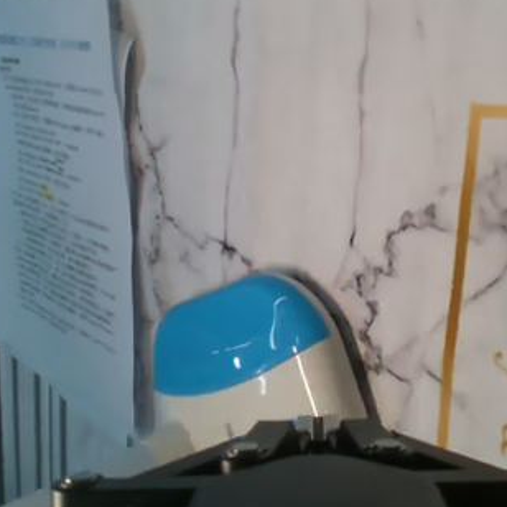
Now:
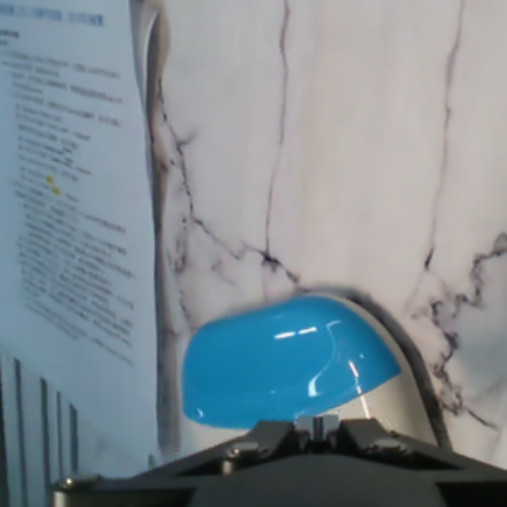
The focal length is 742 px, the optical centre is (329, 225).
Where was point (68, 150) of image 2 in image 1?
[60, 160]
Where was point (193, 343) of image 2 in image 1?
[162, 324]
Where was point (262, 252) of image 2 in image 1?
[221, 242]
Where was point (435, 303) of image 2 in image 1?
[358, 276]
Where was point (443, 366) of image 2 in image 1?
[366, 331]
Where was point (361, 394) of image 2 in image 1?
[295, 355]
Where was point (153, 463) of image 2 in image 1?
[135, 447]
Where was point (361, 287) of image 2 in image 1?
[301, 266]
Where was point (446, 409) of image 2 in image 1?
[370, 369]
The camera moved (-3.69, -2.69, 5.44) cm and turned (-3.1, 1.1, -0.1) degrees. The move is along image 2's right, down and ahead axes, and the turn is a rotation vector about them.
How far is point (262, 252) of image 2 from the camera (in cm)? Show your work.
In image 1: (221, 242)
Lens distortion: small
Without the rotation = (221, 242) rotated by (3.1, -1.1, 0.1) degrees = (206, 202)
Shift in x = 206 - 262 = -56 px
Pixels from centre = 206 - 329 = -123 px
Depth = (focal length * move right - pixels from centre * move ahead) / shift = (742 * (-3.69) - (-123) * 5.44) / (-56) = (-2737.98 - (-669.12)) / (-56) = -2068.86 / (-56) = 36.9 cm
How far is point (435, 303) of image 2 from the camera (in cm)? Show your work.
In image 1: (358, 276)
Lens distortion: small
Without the rotation = (358, 276) rotated by (3.1, -1.1, 0.1) degrees = (344, 236)
Shift in x = 344 - 435 = -91 px
Pixels from centre = 344 - 329 = 15 px
Depth = (focal length * move right - pixels from centre * move ahead) / shift = (742 * (-3.69) - 15 * 5.44) / (-91) = (-2737.98 - 81.6) / (-91) = -2819.58 / (-91) = 31.0 cm
